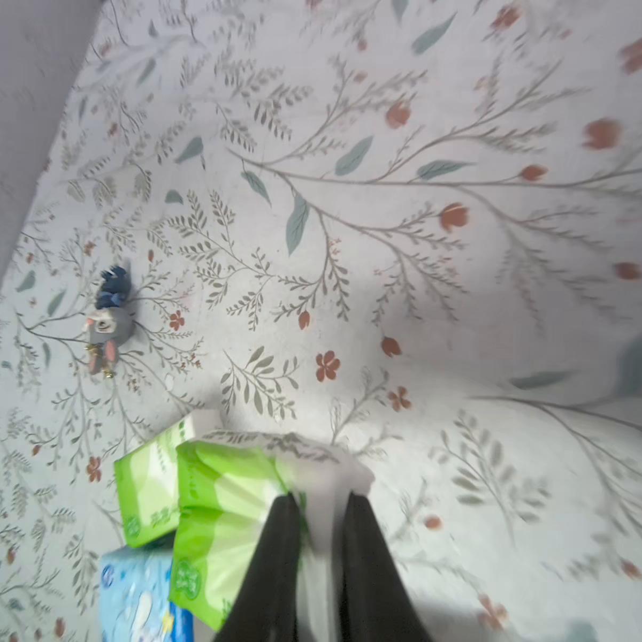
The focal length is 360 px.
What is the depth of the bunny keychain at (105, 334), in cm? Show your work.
Physical span ≈ 8.5 cm
Opposite edges: (93, 373), (127, 271)
Span in pixels = √((127 - 93)² + (373 - 271)²) = 108 px
Distance = focal length · physical span / span in pixels = 360 · 8.5 / 108 = 28.3 cm
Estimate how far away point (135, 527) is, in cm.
21.7
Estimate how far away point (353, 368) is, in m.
0.206
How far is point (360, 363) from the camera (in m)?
0.204
